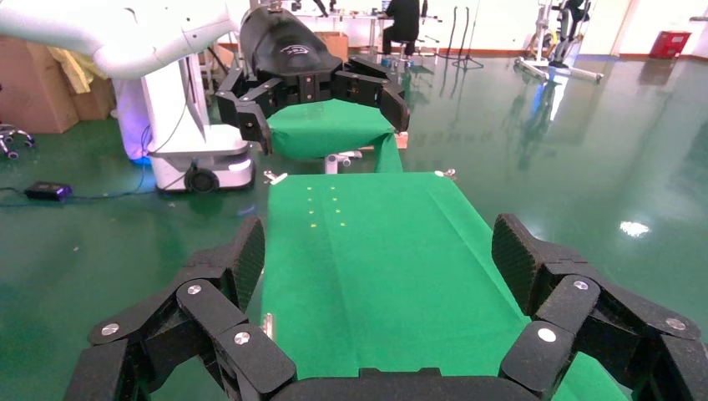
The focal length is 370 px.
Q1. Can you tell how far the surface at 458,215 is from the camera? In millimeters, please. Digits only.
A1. 961

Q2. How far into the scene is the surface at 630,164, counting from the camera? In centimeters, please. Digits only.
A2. 249.4

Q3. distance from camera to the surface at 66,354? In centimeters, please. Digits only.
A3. 120.3

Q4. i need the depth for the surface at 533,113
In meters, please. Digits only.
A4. 3.290

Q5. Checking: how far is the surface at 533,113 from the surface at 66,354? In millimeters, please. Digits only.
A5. 3575

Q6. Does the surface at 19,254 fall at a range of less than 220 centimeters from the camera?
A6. yes

